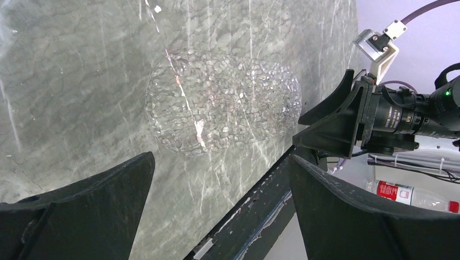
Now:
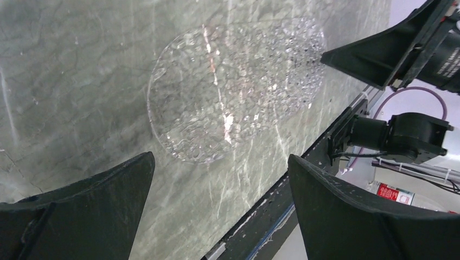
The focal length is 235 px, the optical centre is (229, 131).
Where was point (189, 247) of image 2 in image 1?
[175, 241]
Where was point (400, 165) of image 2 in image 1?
[395, 160]
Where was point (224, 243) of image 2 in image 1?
[211, 239]
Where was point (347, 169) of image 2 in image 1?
[337, 167]
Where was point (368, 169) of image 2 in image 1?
[365, 168]
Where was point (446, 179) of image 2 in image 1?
[441, 169]
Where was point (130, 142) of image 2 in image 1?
[111, 147]
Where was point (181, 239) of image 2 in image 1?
[167, 232]
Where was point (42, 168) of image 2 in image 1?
[40, 169]
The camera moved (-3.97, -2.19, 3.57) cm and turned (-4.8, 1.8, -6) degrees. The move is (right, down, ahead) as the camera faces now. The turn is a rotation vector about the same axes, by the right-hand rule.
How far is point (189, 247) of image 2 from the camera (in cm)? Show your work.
Same point in image 1: (175, 241)
Lens distortion: small
Corrected for the turn = (175, 241) rotated by (4.8, -1.8, 6) degrees = (159, 212)
Parallax in y = 212 - 247 = -35 px
Pixels from centre = 212 - 131 = 81 px
Depth = (focal length · move down - pixels from centre · move ahead) / parallax = (235 · (-2.19) - 81 · 3.57) / (-35) = (-514.65 - 289.17) / (-35) = -803.82 / (-35) = 23.0 cm
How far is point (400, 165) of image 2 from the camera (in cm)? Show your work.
Same point in image 1: (395, 160)
Lens distortion: small
Corrected for the turn = (395, 160) rotated by (4.8, -1.8, 6) degrees = (380, 156)
Parallax in x = 380 - 400 = -20 px
Pixels from centre = 380 - 229 = 151 px
Depth = (focal length · move right - pixels from centre · move ahead) / parallax = (235 · (-3.97) - 151 · 3.57) / (-20) = (-932.95 - 539.07) / (-20) = -1472.02 / (-20) = 73.6 cm
